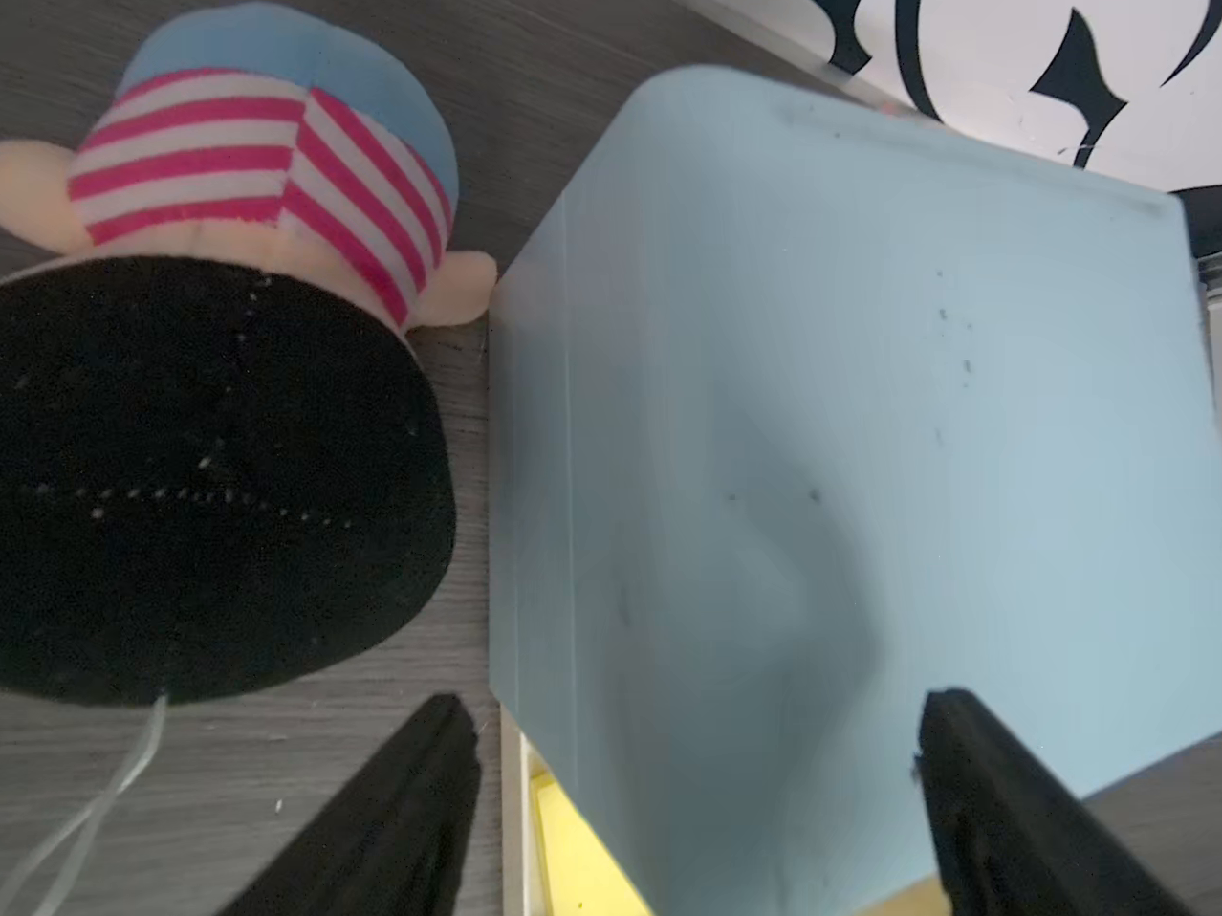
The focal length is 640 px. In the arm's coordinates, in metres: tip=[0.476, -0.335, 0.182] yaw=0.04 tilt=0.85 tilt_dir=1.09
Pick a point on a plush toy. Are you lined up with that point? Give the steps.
Plush toy: pixel (125, 494)
Going straight down, the gripper lands at: (684, 731)
Gap right in the image ≈ -0.082 m
Gap up in the image ≈ 0.033 m
Image right, in the arm's axes = (cos(yaw), sin(yaw)) = (cos(0.04), sin(0.04)) = (0.999, 0.040)
Image up, in the arm's axes = (-sin(yaw), cos(yaw)) = (-0.040, 0.999)
Move = gap right × image right + gap up × image up = -0.082 × (0.999, 0.040) + 0.033 × (-0.040, 0.999) = (-0.083, 0.030) m
Goal = tip + move = (0.476, -0.335) + (-0.083, 0.030) = (0.393, -0.305) m
Length of the move = √((-0.083)² + 0.030²) = 0.088 m
Lined up (within 0.02 m)? 0.088 ≥ 0.02, so no
